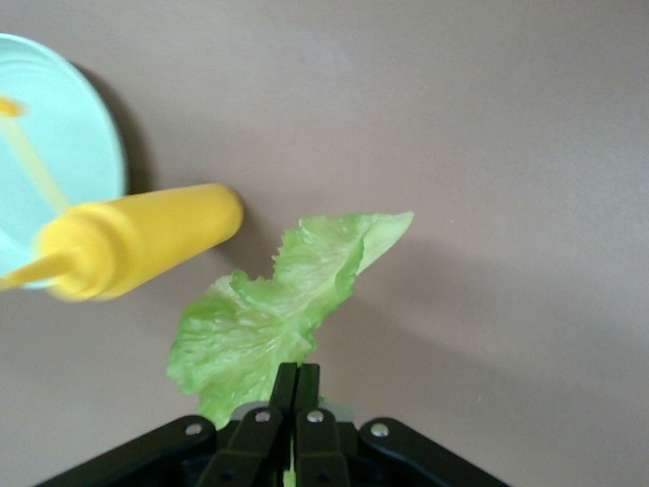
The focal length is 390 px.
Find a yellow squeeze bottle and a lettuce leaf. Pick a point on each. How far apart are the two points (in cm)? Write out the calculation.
Yellow squeeze bottle: pixel (102, 249), depth ≈ 17.2 cm
Lettuce leaf: pixel (246, 327), depth ≈ 17.1 cm
Difference in the image plane ≈ 7.2 cm
Depth difference = 17.2 - 17.1 = 0.1 cm
Total distance = √(difference in the image plane² + depth difference²) = √(7.2² + 0.1²) = 7.2 cm
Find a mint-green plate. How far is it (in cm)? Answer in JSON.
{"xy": [68, 126], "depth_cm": 31.7}
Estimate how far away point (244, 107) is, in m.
0.294
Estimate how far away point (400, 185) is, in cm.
28.6
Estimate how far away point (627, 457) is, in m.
0.297
